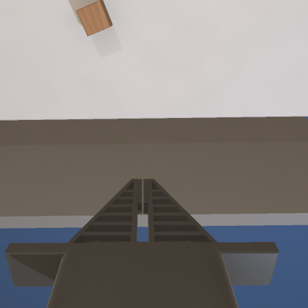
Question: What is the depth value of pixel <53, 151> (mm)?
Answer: around 535 mm

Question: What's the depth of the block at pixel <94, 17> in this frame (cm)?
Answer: around 36.9 cm

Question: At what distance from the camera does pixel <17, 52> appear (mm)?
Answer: around 417 mm

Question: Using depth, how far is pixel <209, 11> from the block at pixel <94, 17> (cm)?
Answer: around 15.2 cm

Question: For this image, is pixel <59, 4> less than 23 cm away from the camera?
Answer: no

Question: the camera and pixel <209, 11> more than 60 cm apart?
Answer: no

